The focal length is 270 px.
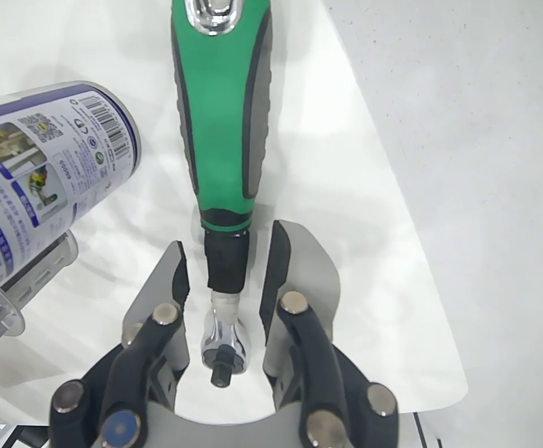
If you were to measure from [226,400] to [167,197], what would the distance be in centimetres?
20.8

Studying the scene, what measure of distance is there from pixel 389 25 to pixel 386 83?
0.056ft

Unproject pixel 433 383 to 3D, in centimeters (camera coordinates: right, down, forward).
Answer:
(10.3, 10.3, 18.2)

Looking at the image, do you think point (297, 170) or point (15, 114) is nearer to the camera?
point (15, 114)

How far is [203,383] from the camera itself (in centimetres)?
22.9

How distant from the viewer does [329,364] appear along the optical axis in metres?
0.071

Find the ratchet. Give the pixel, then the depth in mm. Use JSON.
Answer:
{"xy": [222, 118], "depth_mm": 82}

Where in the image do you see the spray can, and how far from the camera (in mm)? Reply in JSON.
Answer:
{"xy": [24, 176], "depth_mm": 66}

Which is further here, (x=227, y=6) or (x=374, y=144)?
(x=374, y=144)

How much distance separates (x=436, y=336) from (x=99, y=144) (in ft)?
0.615

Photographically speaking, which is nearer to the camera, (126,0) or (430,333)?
(126,0)

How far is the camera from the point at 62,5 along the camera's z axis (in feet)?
0.272

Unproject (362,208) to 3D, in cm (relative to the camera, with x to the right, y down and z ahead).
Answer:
(3.7, -0.5, 11.9)

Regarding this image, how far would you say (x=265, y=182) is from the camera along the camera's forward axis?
118mm

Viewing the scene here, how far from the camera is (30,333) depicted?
225 millimetres

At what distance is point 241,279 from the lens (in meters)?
0.129

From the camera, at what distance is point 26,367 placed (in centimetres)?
27.7

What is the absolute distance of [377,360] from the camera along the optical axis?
0.574ft
